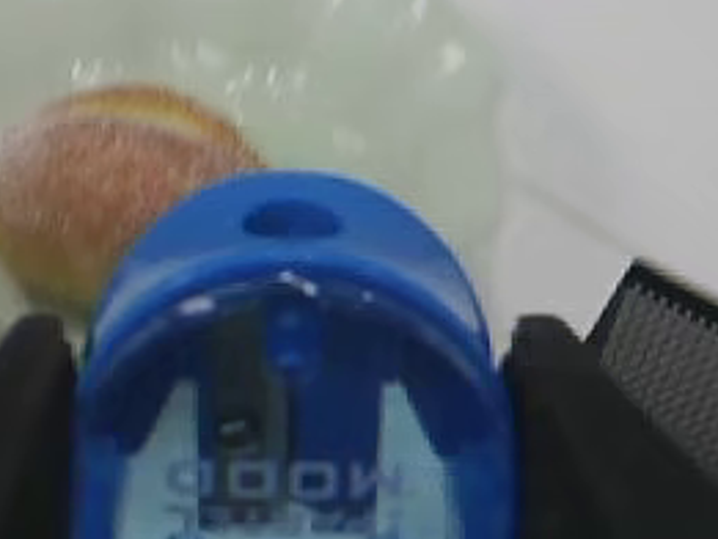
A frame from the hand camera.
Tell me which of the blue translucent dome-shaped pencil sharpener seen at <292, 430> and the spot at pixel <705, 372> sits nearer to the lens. the blue translucent dome-shaped pencil sharpener seen at <292, 430>
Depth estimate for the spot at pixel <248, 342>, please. 104mm
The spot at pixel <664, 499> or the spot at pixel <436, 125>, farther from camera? the spot at pixel <436, 125>
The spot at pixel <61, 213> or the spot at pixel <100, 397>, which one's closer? the spot at pixel <100, 397>
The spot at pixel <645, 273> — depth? 332mm
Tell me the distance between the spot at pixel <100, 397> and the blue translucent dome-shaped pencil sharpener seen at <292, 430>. 15mm
